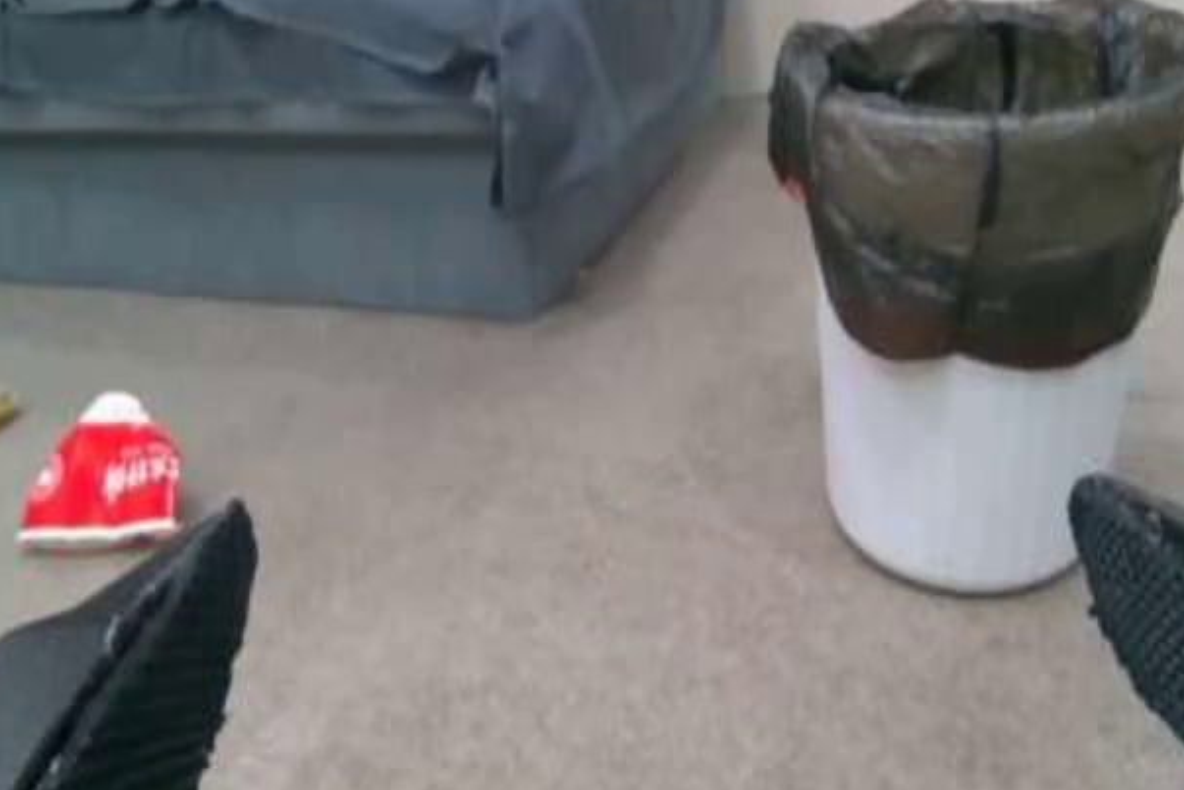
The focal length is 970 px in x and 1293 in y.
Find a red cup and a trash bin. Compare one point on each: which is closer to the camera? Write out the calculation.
Red cup: pixel (107, 474), depth ≈ 81.4 cm
Trash bin: pixel (968, 452), depth ≈ 62.0 cm
Comparison: 62.0 < 81.4
Closer: trash bin
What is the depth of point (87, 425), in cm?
84.0
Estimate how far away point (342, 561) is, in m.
0.77
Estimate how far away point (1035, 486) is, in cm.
62.3
